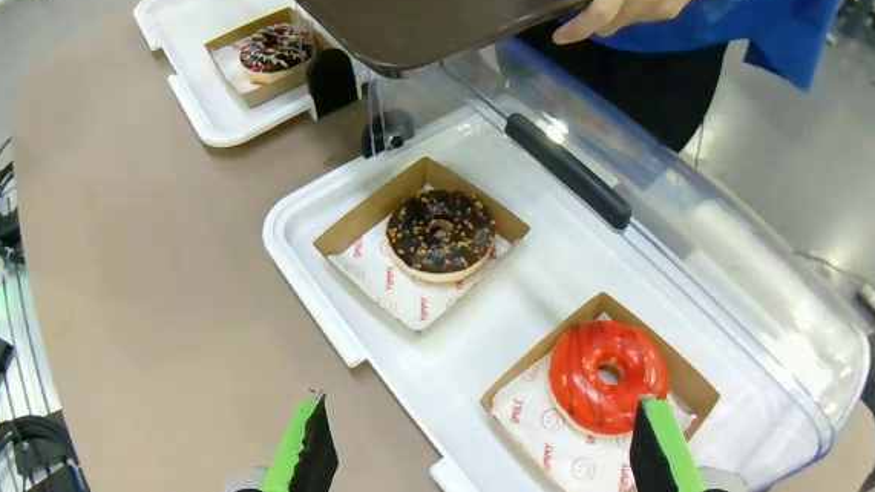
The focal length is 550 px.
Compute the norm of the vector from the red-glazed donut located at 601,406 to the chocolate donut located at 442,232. 20.0cm.
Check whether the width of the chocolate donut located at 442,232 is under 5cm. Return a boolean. False
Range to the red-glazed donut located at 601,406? 38.6cm.
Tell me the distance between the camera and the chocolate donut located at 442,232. 47.7cm.
